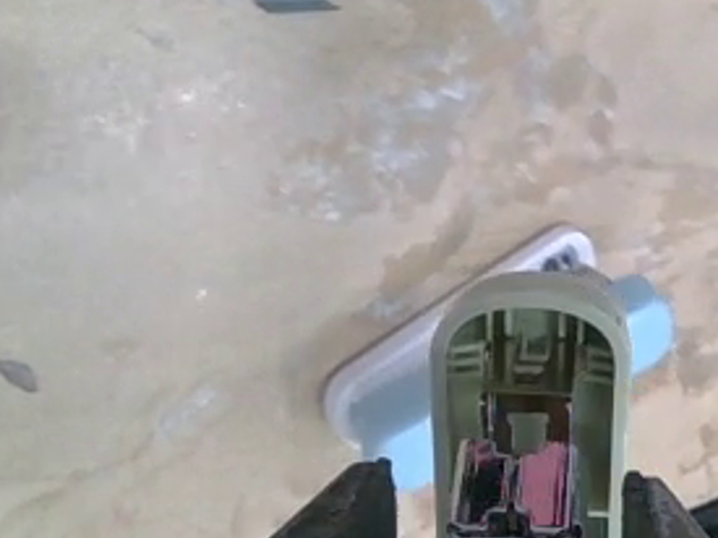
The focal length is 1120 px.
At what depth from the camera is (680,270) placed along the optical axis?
427 mm

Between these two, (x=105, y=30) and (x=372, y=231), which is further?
(x=372, y=231)

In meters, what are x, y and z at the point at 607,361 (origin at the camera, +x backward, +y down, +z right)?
(-0.154, 0.013, 0.035)

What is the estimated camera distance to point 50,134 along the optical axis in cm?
27.8

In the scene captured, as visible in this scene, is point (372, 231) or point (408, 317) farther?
point (408, 317)

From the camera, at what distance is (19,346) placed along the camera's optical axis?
11.68 inches

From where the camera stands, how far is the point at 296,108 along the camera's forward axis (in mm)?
308

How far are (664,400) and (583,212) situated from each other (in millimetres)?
118

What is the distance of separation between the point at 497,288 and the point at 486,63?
18.9cm

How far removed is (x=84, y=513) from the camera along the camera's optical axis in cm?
32.9

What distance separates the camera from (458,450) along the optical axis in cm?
15.2

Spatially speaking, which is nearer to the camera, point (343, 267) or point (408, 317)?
point (343, 267)

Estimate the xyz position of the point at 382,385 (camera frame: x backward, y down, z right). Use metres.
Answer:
(-0.344, 0.035, 0.008)

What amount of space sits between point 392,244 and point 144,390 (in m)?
0.083

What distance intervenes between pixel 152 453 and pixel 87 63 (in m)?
0.115

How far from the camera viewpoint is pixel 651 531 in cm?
11.2

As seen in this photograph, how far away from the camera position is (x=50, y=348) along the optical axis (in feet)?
0.988

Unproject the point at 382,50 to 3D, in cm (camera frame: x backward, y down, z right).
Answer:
(-31.5, -6.0, 0.8)

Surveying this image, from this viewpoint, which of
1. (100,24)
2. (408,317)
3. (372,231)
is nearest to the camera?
(100,24)

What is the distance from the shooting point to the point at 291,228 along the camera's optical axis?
1.062 feet

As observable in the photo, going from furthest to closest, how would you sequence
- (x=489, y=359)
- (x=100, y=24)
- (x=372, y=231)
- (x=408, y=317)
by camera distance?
(x=408, y=317) → (x=372, y=231) → (x=100, y=24) → (x=489, y=359)

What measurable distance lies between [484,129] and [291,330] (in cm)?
8.4

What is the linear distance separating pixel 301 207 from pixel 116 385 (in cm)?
6.9
